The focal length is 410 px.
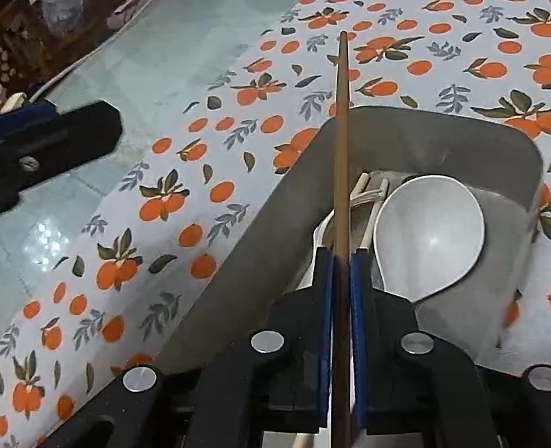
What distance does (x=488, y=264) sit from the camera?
0.188m

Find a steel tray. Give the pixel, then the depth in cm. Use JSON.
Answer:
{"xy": [483, 132], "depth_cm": 18.0}

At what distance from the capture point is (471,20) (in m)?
0.318

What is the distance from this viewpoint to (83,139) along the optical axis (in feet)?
0.402

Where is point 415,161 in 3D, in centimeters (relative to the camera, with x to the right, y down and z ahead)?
(8.2, -3.6, 22.9)

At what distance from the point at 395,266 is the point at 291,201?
64 millimetres

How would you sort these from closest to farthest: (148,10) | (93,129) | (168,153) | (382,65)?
(93,129) → (382,65) → (168,153) → (148,10)

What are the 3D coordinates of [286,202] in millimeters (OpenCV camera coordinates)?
(6, -11, 215)

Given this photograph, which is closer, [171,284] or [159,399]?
[159,399]

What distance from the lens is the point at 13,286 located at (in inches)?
14.62

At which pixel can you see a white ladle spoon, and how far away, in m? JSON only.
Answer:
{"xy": [430, 232], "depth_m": 0.193}

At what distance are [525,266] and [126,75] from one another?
599mm

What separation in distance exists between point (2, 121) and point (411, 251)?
0.719 feet

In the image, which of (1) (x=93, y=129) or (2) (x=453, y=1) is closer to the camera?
(1) (x=93, y=129)

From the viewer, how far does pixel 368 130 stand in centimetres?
22.8

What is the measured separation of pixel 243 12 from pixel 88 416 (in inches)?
23.39

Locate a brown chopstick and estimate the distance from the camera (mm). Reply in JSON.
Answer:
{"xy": [342, 125], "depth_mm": 149}

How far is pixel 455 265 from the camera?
0.606 ft

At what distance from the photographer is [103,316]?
11.15 inches

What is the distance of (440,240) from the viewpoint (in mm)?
190
